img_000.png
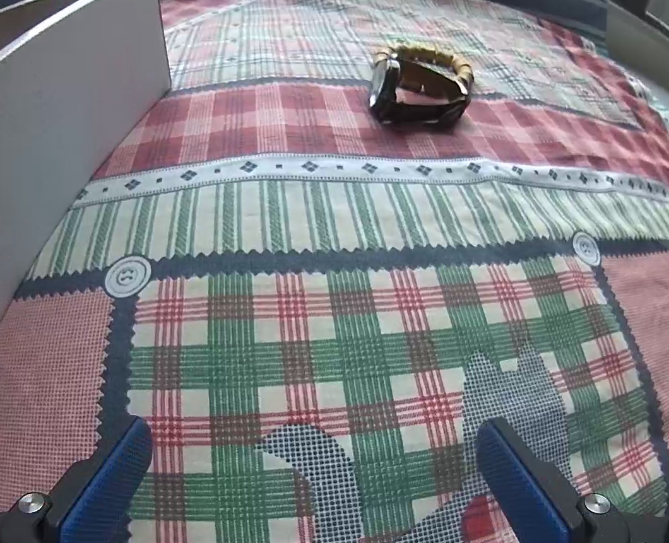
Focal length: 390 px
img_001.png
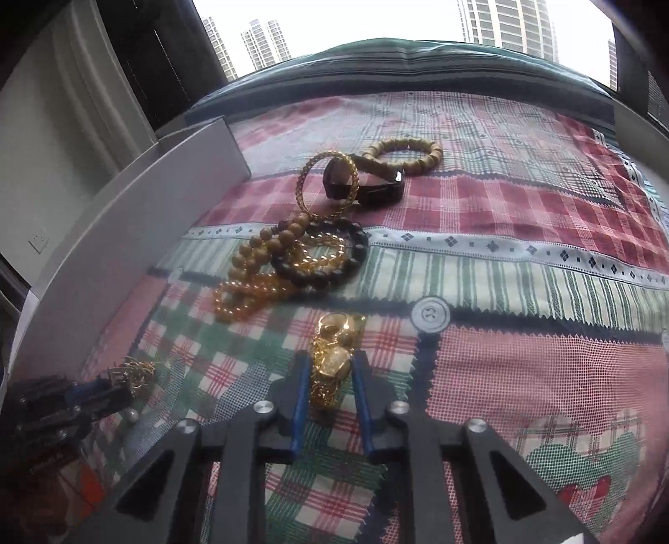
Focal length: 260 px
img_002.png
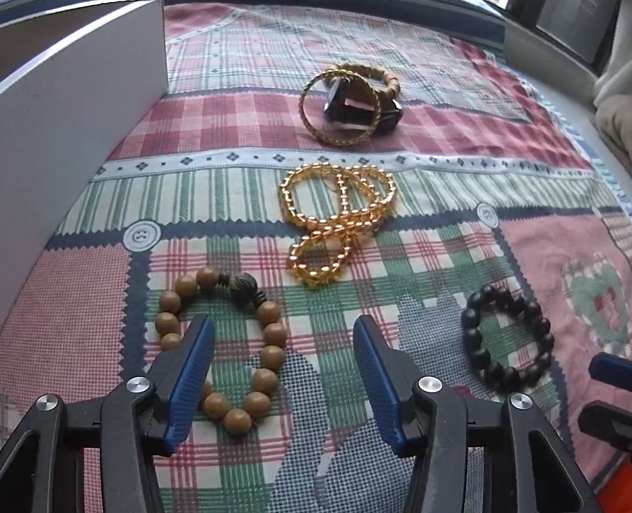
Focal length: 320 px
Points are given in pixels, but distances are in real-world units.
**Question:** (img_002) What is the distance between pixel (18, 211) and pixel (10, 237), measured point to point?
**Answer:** 15 mm

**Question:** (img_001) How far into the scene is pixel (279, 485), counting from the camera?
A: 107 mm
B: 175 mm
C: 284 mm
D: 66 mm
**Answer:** A

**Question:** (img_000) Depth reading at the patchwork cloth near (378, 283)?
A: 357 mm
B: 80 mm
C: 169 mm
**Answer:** C

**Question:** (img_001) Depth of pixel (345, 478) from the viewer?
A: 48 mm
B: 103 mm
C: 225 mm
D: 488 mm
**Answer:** B

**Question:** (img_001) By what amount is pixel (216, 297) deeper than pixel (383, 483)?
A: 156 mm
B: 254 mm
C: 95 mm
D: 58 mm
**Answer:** C

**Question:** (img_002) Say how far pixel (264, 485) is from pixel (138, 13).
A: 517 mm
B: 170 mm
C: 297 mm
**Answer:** C

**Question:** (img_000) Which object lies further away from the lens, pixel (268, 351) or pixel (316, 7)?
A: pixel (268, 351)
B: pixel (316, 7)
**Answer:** B

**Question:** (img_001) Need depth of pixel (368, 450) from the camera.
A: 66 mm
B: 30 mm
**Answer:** A

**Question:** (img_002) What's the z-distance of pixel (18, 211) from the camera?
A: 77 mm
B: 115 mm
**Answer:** B

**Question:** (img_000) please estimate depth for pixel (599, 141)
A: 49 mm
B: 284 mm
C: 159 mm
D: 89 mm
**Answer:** B

